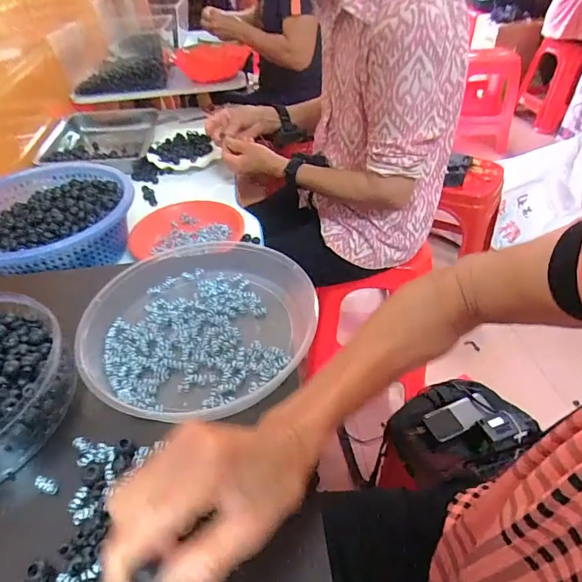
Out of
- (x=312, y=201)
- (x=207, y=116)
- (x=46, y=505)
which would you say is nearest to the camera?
(x=46, y=505)

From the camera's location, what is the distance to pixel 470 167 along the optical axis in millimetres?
1331

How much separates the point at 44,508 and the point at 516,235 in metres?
1.820

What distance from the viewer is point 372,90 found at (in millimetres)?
661

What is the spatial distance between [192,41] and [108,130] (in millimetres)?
895

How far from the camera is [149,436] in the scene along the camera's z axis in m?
0.374

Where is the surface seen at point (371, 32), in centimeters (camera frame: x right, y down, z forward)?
(11.6, -37.2, 60.5)

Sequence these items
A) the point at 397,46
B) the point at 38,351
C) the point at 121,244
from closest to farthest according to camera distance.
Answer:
the point at 38,351 → the point at 397,46 → the point at 121,244

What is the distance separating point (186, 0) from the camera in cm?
157.7

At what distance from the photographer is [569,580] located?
25.1 centimetres

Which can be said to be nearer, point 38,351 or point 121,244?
point 38,351

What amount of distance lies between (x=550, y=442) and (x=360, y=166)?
24.48 inches

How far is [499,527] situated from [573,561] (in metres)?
0.054

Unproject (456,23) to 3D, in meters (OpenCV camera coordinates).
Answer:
(0.246, -0.398, 0.627)

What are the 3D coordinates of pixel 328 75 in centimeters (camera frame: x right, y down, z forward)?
(7.2, -41.7, 81.5)

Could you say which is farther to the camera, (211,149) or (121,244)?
(211,149)

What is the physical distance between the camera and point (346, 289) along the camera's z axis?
101.6 cm

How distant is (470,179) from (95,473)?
1.265 metres

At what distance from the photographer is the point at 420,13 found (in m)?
0.554

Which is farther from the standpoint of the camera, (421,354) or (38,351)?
(38,351)

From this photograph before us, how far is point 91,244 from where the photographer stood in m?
0.633

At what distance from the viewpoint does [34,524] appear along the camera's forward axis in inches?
12.95

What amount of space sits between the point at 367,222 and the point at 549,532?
650 mm
